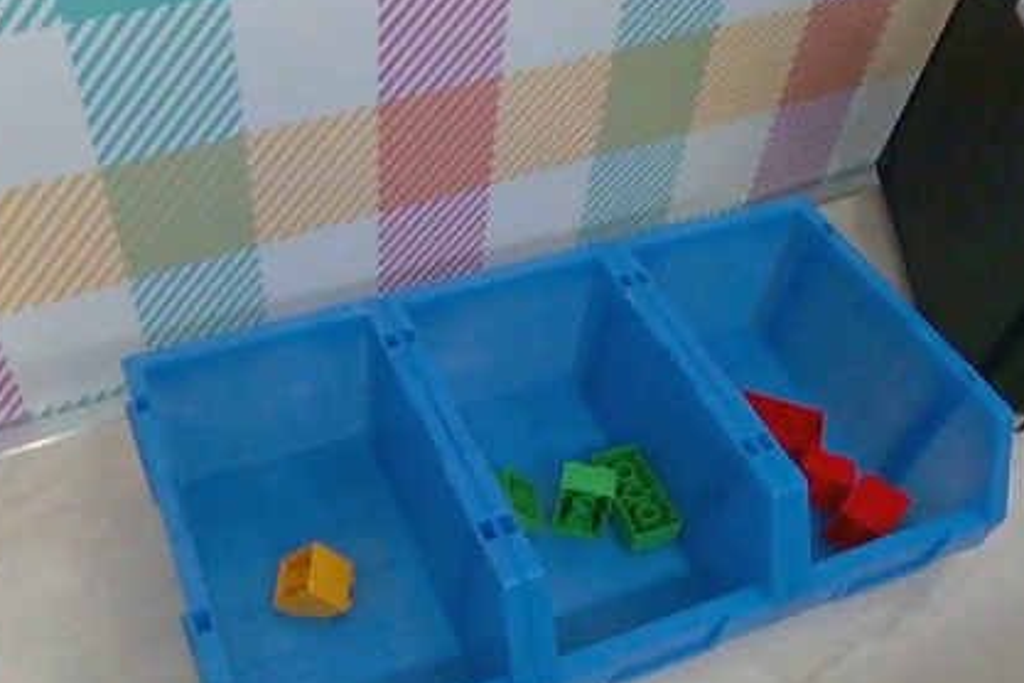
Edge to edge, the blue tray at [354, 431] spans 0.25 m.
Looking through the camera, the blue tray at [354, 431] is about 0.64 m away.
